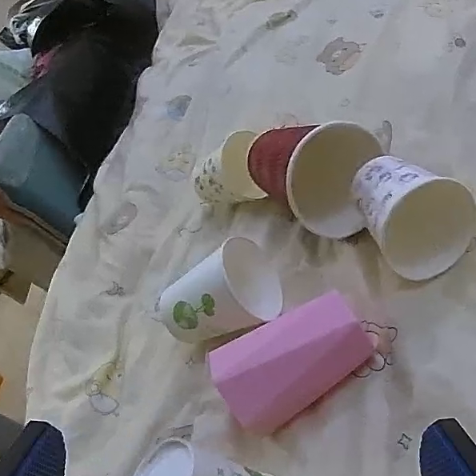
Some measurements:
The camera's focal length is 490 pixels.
Grasp planning: width of the pink cup seen at [272, 372]? (in centimeters)
5.8cm
Okay, and how long is the pink cup seen at [272, 372]? (in centimeters)
9.5cm
what is distance of the red cup seen at [272, 148] to the camera
(in centimeters)
37.9cm
